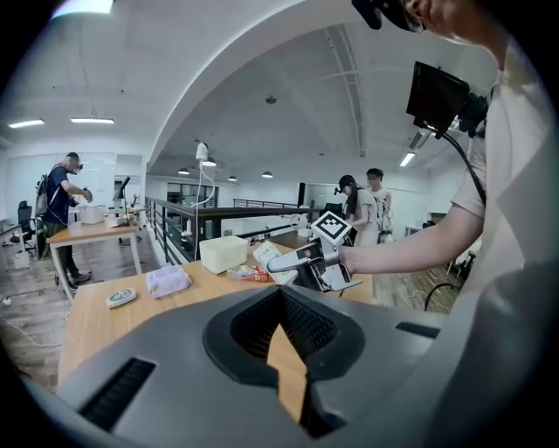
At which pixel can you see a carton, and how far away, in m?
Answer:
(265, 255), 0.28 m
which of the surface at (355, 135) and the surface at (263, 112) does the camera see from farther away
Reply in plain English.
Answer:
From the camera's viewpoint, the farther of the surface at (355, 135) and the surface at (263, 112) is the surface at (355, 135).
